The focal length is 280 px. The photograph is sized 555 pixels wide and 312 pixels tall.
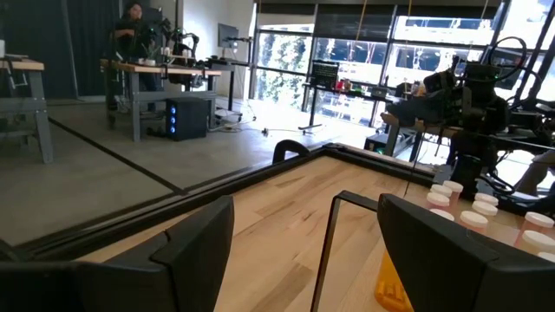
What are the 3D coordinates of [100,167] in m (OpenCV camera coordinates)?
(-1.492, 0.075, 2.311)

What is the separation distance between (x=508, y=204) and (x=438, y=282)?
2.420ft

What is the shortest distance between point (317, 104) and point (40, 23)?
139.01 inches

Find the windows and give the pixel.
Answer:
(416,52)

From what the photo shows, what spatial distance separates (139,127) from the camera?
298.6cm

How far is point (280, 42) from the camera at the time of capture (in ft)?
14.627

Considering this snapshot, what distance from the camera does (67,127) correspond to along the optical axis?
3151 millimetres

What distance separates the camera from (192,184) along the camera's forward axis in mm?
2243

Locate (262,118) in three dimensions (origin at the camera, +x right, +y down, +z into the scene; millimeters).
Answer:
(-272, -619, 4317)

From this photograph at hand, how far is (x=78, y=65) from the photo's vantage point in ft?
11.712

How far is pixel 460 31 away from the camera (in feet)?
11.550

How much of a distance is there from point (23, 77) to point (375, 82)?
380.4 cm

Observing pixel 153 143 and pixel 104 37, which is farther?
pixel 104 37

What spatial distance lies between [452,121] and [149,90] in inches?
127.03

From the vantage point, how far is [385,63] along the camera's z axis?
3907 millimetres

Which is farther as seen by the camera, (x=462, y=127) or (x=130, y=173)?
(x=130, y=173)

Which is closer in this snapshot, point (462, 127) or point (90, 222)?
point (462, 127)

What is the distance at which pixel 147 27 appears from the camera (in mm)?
2831
